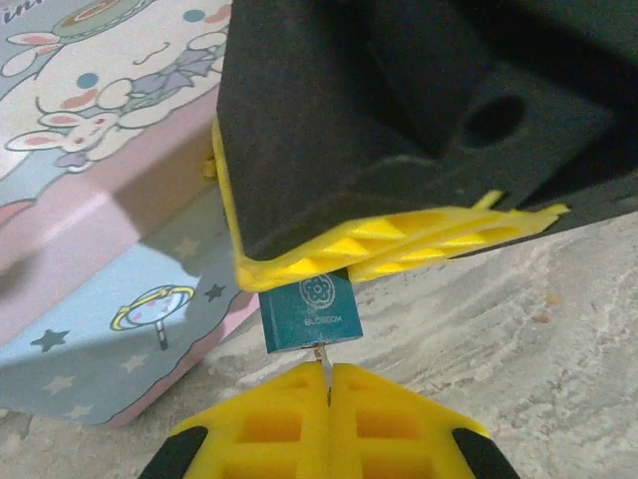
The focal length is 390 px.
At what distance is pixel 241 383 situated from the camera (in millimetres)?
132

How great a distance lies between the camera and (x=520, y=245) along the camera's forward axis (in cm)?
13.4

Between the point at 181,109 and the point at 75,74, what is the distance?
1.74 inches

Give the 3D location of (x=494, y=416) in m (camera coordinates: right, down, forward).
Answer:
(0.049, 0.050, 0.110)

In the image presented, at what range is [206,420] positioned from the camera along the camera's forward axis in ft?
0.22

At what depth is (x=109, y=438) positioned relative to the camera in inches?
5.20

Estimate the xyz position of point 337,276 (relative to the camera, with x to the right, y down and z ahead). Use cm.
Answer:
(0.3, 0.8, 8.9)

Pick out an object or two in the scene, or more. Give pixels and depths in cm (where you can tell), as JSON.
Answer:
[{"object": "cartoon-printed box", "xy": [110, 200]}, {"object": "key", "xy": [326, 365]}, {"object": "teal padlock", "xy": [307, 314], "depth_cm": 8.7}, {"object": "tabletop", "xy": [498, 329], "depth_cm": 12.2}]

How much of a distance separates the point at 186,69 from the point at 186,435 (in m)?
0.08

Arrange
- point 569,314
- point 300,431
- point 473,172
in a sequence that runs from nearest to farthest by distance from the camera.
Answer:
point 473,172
point 300,431
point 569,314

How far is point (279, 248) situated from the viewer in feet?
0.18

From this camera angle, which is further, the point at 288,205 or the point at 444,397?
the point at 444,397

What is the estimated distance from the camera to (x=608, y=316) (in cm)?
11.7

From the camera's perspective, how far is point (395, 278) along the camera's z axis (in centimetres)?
13.9

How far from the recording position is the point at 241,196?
64 mm

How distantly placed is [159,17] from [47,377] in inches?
4.14

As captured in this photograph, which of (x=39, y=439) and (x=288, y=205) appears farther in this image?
(x=39, y=439)

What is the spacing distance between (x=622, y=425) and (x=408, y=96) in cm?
11.5
